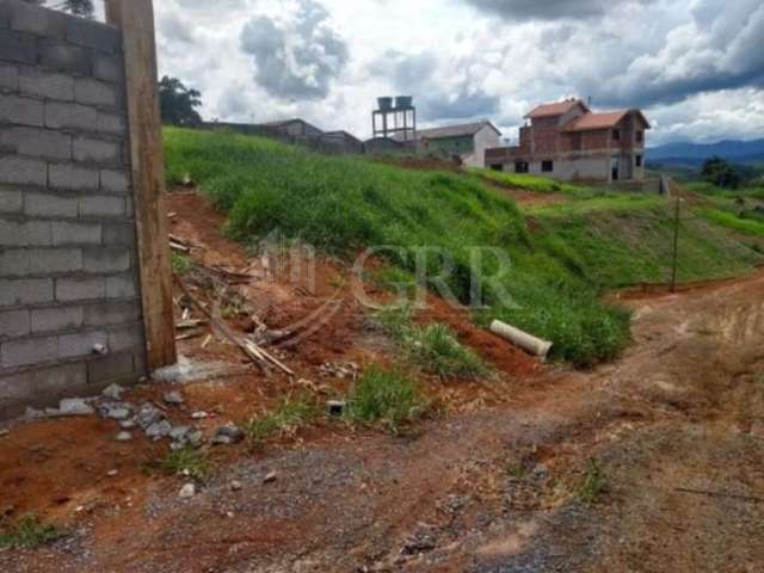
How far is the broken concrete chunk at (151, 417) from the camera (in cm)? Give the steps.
Edge pixels: (139, 426), (157, 407)
Actual size ≈ 17.9 cm
Apparent size = √((157 − 139)² + (426 − 407)²) = 26 px
Focal length ≈ 640 px
Distance = focal length × actual size / apparent size = 640 × 17.9 / 26 = 440.6 cm
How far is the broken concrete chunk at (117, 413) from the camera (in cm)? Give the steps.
Edge pixels: (106, 412), (129, 414)
Actual size ≈ 15.0 cm
Apparent size = √((129 − 106)² + (414 − 412)²) = 23 px
Distance = focal length × actual size / apparent size = 640 × 15.0 / 23 = 417.4 cm
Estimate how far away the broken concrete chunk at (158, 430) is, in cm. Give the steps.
Edge pixels: (145, 433), (171, 426)
Actual size ≈ 18.1 cm
Apparent size = √((171 − 145)² + (433 − 426)²) = 27 px
Distance = focal length × actual size / apparent size = 640 × 18.1 / 27 = 429.0 cm
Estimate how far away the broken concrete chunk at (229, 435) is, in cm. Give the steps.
Edge pixels: (213, 435), (243, 435)
Actual size ≈ 20.2 cm
Apparent size = 243 − 213 = 30 px
Distance = focal length × actual size / apparent size = 640 × 20.2 / 30 = 430.9 cm
